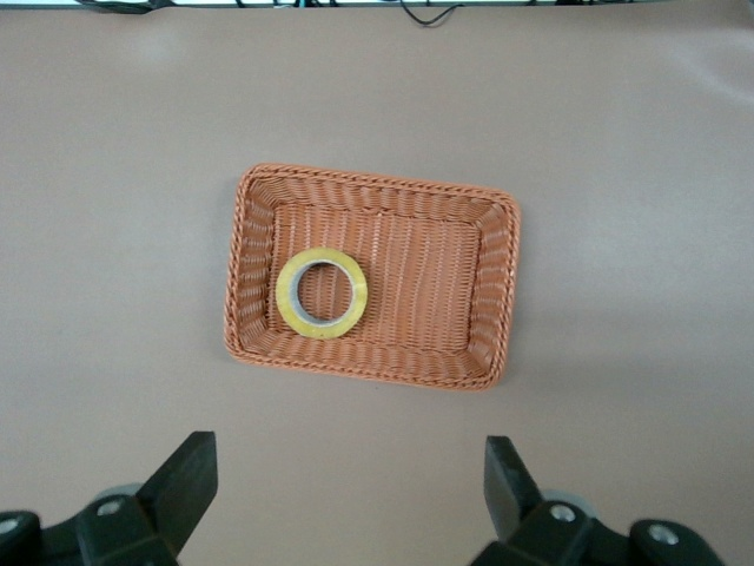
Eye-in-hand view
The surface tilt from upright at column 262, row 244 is 24 deg.
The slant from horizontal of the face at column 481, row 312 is 65 deg.
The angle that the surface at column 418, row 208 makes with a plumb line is 24 deg.
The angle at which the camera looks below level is 88 deg.
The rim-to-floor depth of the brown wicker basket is 2.4 in.
